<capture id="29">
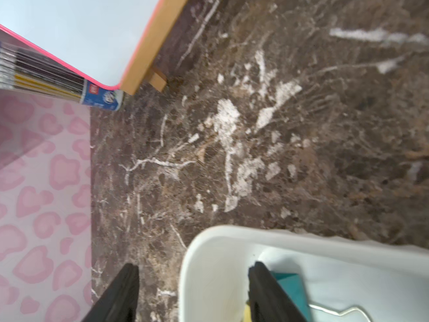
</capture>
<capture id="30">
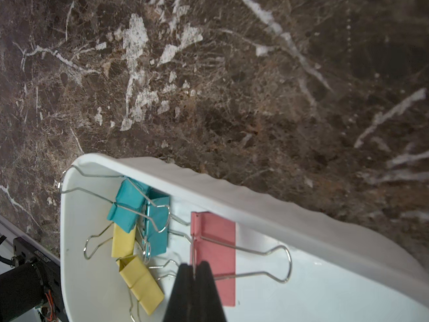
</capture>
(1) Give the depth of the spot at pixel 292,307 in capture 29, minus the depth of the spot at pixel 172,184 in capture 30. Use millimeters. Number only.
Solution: -38
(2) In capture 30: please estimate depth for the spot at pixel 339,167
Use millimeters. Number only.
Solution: 138
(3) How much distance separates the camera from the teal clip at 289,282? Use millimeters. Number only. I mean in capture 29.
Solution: 155
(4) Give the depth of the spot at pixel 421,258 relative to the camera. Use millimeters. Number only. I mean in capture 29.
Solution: 73
